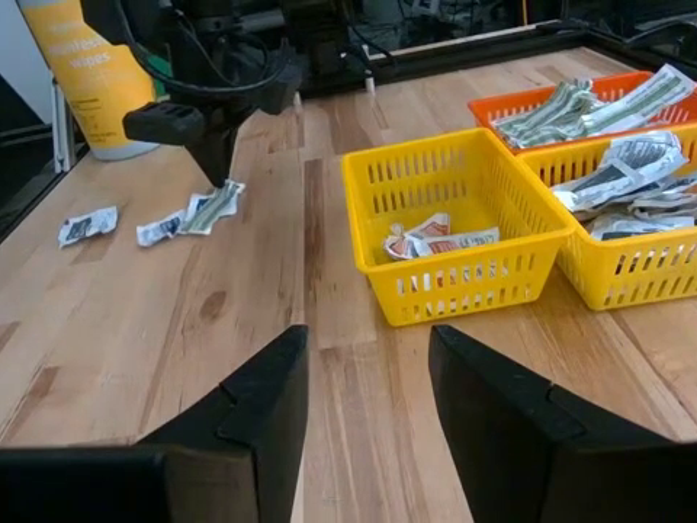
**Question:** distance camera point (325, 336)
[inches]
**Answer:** 11.4 in

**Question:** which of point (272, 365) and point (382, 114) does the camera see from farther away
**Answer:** point (382, 114)

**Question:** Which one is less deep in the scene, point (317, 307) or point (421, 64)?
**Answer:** point (317, 307)

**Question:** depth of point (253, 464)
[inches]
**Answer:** 2.3 in

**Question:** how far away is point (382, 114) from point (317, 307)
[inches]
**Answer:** 13.7 in

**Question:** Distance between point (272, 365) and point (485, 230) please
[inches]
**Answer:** 11.4 in

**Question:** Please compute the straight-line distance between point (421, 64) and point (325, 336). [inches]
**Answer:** 21.1 in

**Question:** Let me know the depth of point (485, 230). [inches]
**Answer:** 13.7 in

